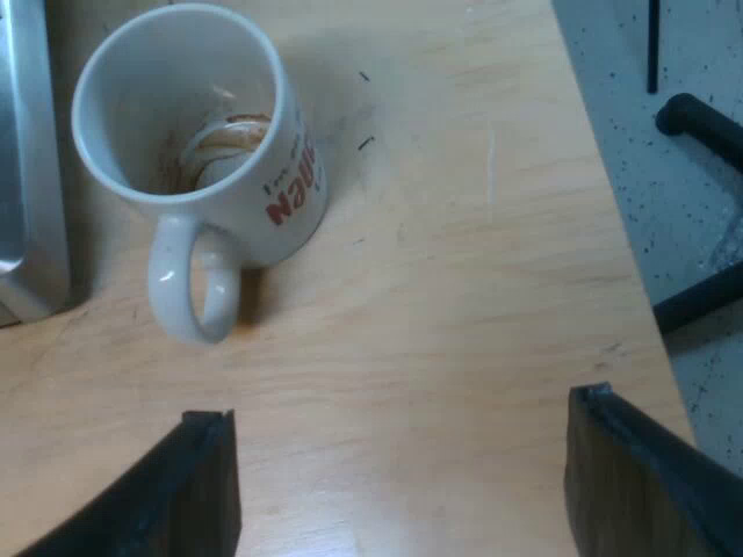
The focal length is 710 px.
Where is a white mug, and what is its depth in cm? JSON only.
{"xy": [187, 66], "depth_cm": 30.5}
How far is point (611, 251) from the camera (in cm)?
33.6
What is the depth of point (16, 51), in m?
0.334
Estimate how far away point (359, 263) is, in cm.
34.6
